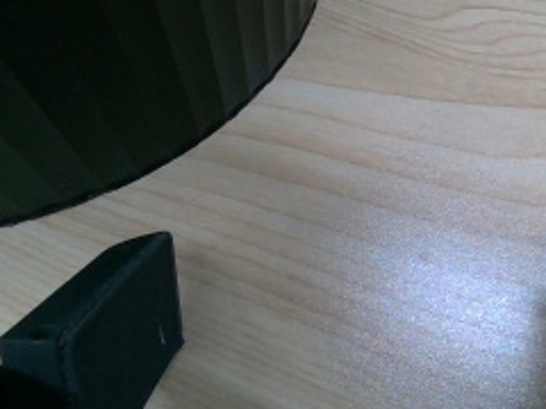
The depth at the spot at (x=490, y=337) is 0.094 meters.
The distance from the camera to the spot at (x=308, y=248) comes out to 0.108 meters.
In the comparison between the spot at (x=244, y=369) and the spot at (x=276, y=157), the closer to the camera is the spot at (x=244, y=369).
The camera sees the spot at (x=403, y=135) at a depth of 0.121 meters.
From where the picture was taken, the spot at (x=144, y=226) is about 0.116 meters away.
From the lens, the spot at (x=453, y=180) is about 0.113 meters away.
